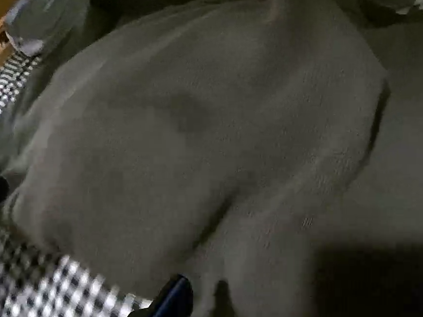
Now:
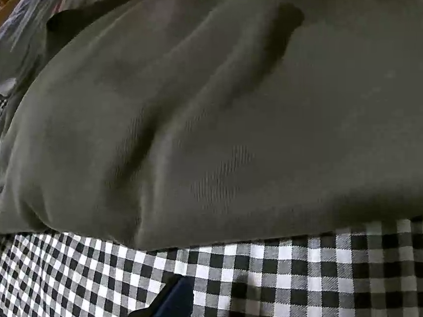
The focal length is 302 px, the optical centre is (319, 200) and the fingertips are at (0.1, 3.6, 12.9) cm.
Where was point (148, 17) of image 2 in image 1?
[222, 41]
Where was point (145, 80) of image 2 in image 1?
[222, 133]
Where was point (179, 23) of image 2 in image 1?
[264, 65]
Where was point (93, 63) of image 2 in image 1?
[152, 83]
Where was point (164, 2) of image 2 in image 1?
[242, 27]
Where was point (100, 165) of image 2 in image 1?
[160, 229]
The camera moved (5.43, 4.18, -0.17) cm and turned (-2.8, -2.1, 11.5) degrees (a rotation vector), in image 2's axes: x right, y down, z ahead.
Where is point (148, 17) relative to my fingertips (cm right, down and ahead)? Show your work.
Match in image 1: (222, 41)
Lens distortion: too large to triangulate
Depth by eye ≈ 17.3 cm
Right of the camera ≈ -13.3 cm
Down from the camera ≈ -14.2 cm
Offset = (right, down, depth) - fingertips = (-13.3, -14.2, 17.3) - (0.1, 3.6, 12.9) = (-13.4, -17.8, 4.4) cm
Between the fingers? no
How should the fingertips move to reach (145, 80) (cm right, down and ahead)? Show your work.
Match in image 1: (222, 133)
Lens distortion: too large to triangulate
Depth by eye ≈ 14.9 cm
Right of the camera ≈ -10.5 cm
Down from the camera ≈ -7.3 cm
Offset = (right, down, depth) - fingertips = (-10.5, -7.3, 14.9) - (0.1, 3.6, 12.9) = (-10.6, -10.9, 2.0) cm
Between the fingers? no
